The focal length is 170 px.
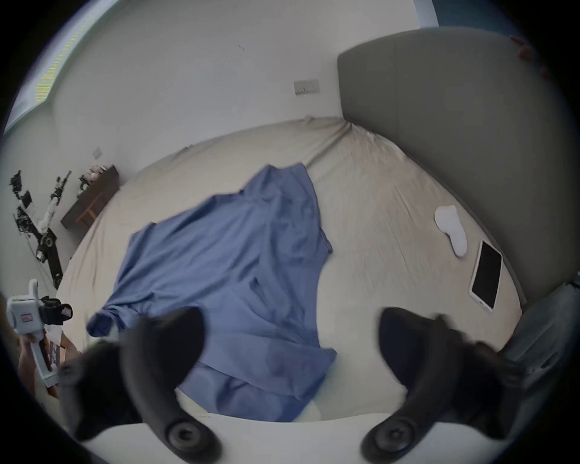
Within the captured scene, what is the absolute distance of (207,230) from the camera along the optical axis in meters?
0.386

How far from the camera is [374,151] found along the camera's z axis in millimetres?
567

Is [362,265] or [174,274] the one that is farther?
[174,274]

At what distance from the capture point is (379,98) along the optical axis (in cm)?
53.7

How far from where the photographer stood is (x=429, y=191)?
0.368m

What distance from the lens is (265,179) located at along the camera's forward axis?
49.2 centimetres

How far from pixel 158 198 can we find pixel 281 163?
55.3cm

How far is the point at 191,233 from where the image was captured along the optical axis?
1.280 ft

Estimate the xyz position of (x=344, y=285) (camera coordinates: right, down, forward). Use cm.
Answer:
(8.6, 8.2, 25.1)

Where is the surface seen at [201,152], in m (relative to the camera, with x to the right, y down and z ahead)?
(-0.563, -0.512, 0.933)

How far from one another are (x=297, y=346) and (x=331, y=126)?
1.060 m

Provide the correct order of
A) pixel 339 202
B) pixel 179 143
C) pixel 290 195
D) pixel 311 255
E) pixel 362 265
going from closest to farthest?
pixel 362 265 < pixel 311 255 < pixel 339 202 < pixel 290 195 < pixel 179 143

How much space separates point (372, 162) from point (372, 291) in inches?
17.85

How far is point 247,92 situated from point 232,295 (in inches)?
51.72

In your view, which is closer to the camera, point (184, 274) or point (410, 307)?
point (410, 307)

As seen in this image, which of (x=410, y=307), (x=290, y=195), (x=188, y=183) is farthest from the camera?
(x=188, y=183)

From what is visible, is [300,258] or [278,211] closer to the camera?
[300,258]

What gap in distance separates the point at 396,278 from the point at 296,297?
0.167 m

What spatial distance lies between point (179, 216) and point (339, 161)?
1.777 feet

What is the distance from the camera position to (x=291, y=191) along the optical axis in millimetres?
436

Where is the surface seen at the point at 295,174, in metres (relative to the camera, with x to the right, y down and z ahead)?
(0.017, -0.171, 0.493)

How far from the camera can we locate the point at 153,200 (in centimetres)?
60.3

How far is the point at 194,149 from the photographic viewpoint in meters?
1.062
